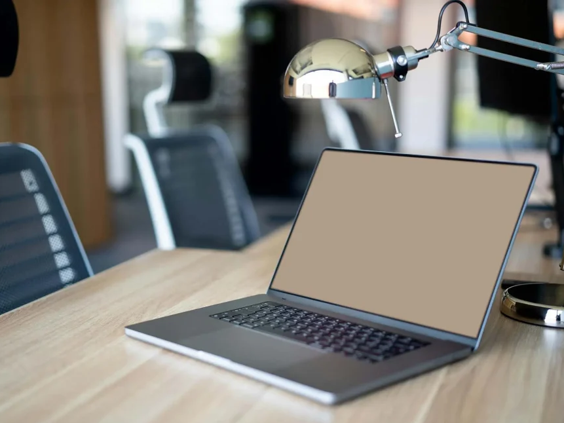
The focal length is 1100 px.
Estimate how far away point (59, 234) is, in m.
1.82
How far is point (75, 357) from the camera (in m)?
1.30
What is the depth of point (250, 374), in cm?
122.9
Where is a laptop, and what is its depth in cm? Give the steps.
Location: (367, 275)
Edge pixels: (209, 363), (534, 178)
Size in the image = sqrt((534 - 209)**2 + (363 - 178)**2) = 374 px
Actual size ~ 46.7 cm
Distance = focal length * actual size / size in the image = 1100 * 46.7 / 374 = 137.4 cm
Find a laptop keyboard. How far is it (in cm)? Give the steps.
Location: (323, 332)
Edge pixels: (210, 315), (428, 344)
Size in the image = sqrt((428 - 210)**2 + (344 - 315)**2) = 220 px
Actual size ~ 26.6 cm
Distance = focal length * actual size / size in the image = 1100 * 26.6 / 220 = 133.0 cm
